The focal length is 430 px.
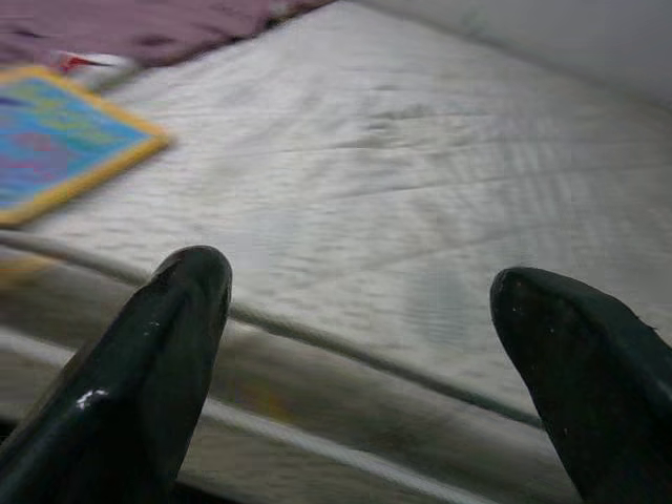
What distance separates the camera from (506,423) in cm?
27.7

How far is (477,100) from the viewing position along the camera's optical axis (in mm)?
833

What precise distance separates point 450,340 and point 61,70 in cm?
47.8

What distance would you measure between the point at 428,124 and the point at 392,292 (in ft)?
1.328

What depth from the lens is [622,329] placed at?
6.6cm

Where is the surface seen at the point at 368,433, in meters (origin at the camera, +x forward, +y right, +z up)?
(0.282, 0.019, -0.120)

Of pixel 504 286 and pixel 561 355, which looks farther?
pixel 504 286

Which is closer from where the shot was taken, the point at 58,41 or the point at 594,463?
the point at 594,463

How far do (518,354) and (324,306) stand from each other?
22.5cm

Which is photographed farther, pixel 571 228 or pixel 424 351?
pixel 571 228

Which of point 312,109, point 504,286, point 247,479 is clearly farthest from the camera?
point 312,109

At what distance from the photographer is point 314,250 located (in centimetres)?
35.5

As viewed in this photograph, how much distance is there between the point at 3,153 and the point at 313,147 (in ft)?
0.956

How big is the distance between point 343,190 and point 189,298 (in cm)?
37.5

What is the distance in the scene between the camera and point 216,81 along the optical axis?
1.928ft

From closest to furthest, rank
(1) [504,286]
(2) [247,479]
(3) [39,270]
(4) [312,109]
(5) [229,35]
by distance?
(1) [504,286]
(3) [39,270]
(2) [247,479]
(4) [312,109]
(5) [229,35]

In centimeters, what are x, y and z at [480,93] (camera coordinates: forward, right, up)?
(87.6, 29.3, 32.9)

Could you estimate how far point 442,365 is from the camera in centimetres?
29.3

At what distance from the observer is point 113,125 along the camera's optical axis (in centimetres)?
41.1

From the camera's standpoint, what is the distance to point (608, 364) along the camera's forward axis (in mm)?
63

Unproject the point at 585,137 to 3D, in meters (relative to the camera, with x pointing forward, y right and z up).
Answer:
(0.850, 0.497, 0.233)

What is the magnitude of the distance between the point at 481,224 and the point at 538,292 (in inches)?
15.43

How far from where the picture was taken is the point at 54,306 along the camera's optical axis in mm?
286
